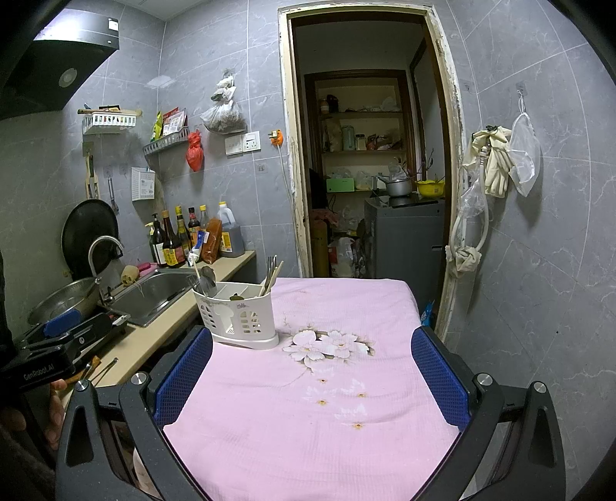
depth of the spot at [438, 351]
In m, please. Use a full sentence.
Relative to the camera, the spot at [438, 351] sits at a depth of 0.082 m.
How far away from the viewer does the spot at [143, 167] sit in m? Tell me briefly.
The depth of the spot at [143, 167] is 0.925 m.
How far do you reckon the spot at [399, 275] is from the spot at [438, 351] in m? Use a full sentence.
A string stretched from the spot at [399, 275] to the spot at [438, 351] would measure 1.412 m.
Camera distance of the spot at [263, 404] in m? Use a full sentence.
Looking through the camera, the spot at [263, 404] is about 0.335 m away.
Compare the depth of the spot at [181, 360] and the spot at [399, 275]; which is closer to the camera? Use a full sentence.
Between the spot at [181, 360] and the spot at [399, 275], the one closer to the camera is the spot at [181, 360].
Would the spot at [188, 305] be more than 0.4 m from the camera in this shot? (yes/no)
yes
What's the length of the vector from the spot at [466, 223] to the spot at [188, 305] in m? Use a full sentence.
The distance separating the spot at [466, 223] and the spot at [188, 305] is roughly 1.081 m.
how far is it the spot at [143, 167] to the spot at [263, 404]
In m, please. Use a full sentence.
From the spot at [143, 167] to the spot at [263, 404] it is 1.206 m.
